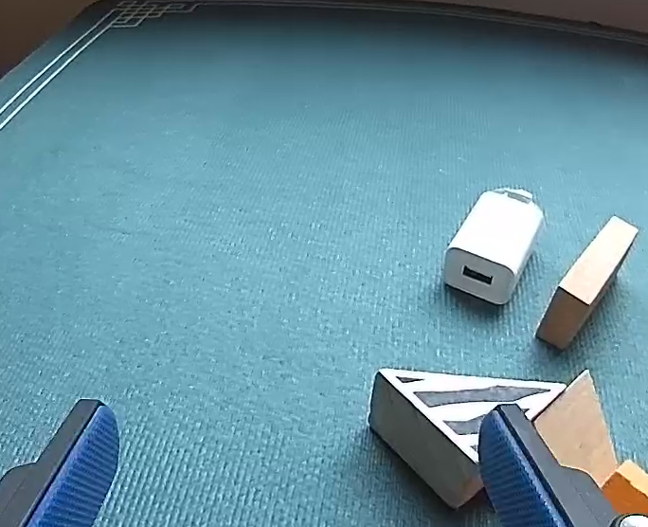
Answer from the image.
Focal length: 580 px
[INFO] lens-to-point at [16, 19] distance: 22 in
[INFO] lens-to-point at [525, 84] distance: 15 in
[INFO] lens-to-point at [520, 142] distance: 13 in
